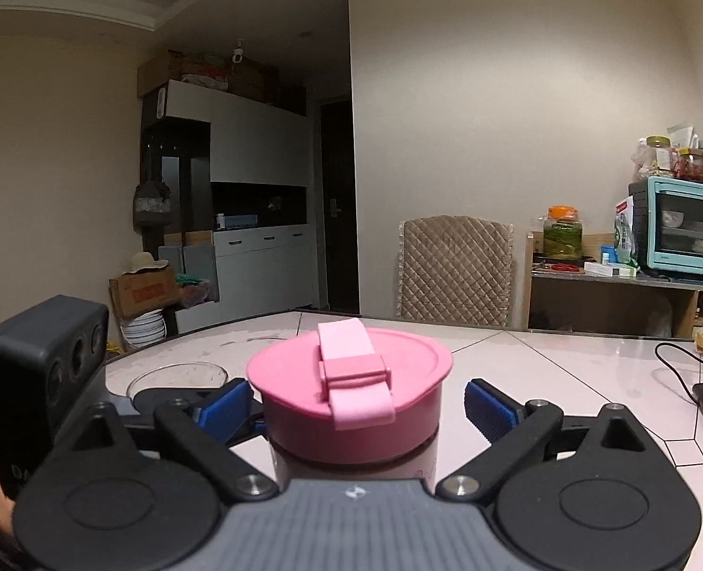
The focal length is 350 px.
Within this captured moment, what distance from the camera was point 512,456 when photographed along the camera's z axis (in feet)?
0.206

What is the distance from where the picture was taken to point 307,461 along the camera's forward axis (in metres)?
0.122

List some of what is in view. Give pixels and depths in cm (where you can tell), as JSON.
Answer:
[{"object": "quilted chair", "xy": [455, 269], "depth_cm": 123.0}, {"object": "teal oven", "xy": [687, 227]}, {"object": "pink cap", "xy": [350, 397], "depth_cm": 10.9}]

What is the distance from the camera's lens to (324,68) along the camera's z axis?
8.768 feet

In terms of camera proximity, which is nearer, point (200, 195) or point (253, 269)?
point (200, 195)

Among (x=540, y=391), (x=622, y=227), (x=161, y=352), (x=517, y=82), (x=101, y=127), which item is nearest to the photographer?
(x=540, y=391)

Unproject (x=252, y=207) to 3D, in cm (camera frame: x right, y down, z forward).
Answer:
(-85.9, -67.7, 293.8)

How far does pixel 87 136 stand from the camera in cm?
164.5

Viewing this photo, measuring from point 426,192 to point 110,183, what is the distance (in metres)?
1.982

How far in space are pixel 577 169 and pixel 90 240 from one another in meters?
2.601

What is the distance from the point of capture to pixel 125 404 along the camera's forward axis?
0.503ft

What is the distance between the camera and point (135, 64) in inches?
71.60

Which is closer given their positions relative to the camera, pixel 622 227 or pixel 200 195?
pixel 622 227

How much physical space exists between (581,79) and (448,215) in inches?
32.52

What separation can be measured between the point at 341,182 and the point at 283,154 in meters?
0.627

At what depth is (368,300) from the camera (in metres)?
1.607

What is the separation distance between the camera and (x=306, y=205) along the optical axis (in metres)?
3.271

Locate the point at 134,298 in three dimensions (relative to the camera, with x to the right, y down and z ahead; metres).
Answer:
(-1.294, 0.066, 1.816)
